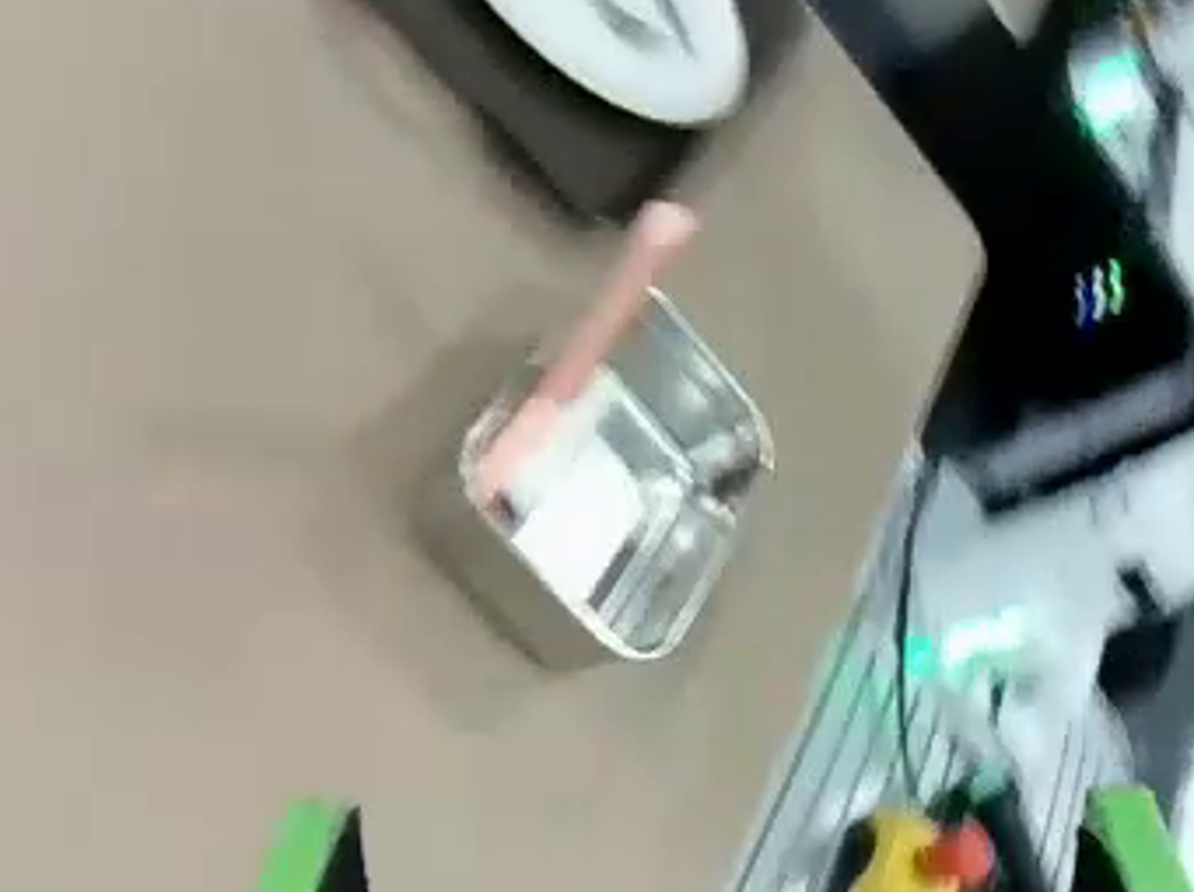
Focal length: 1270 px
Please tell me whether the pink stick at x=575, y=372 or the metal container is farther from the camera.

metal container

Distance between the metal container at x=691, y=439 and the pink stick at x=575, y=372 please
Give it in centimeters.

14.6

